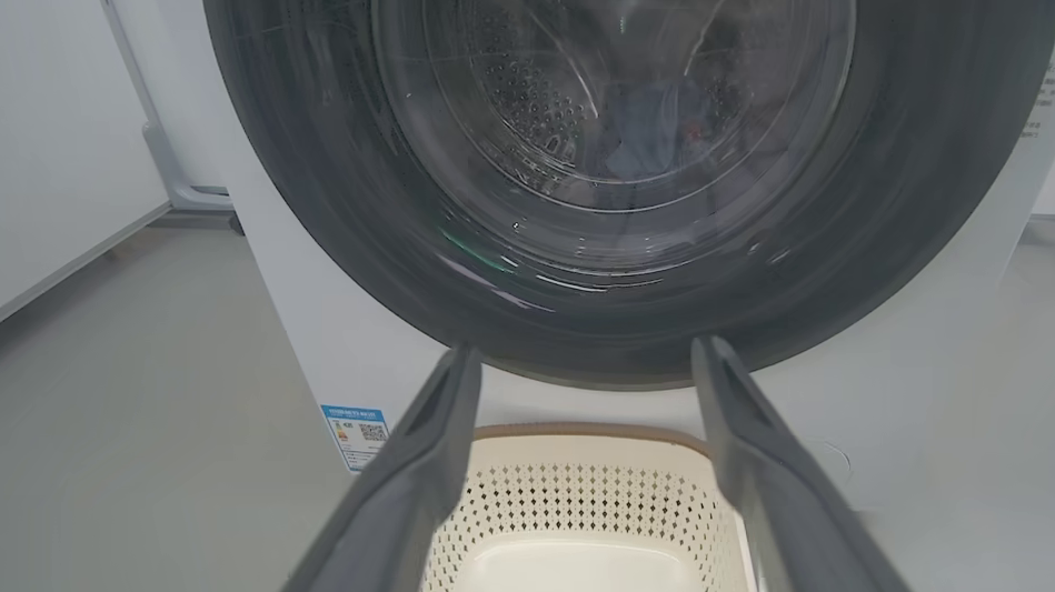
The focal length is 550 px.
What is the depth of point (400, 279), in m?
0.432
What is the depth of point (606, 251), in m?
0.452
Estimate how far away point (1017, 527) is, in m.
0.592
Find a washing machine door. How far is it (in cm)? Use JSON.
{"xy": [307, 143], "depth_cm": 39.2}
